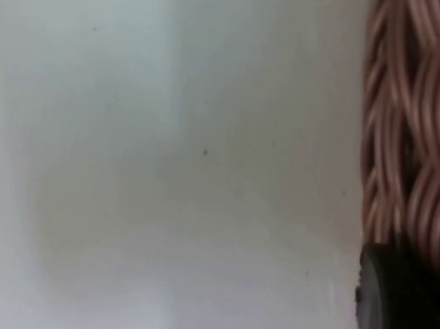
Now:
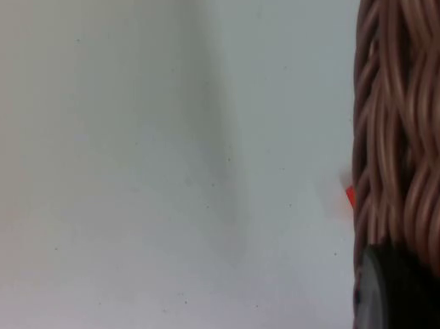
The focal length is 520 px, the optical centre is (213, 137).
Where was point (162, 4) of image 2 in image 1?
out of view
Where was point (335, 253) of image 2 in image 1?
out of view
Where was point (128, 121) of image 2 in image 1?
out of view
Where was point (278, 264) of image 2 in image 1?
out of view
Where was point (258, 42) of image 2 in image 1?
out of view
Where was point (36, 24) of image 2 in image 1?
out of view
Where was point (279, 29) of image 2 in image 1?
out of view
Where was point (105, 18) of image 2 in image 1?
out of view
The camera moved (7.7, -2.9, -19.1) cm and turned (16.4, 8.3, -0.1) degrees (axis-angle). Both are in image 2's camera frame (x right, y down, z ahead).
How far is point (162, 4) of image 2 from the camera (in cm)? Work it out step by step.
Same point in image 1: out of view, so can't triangulate
Depth ≈ 37.4 cm
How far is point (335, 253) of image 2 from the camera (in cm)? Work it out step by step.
Same point in image 1: out of view, so can't triangulate
Depth ≈ 42.1 cm
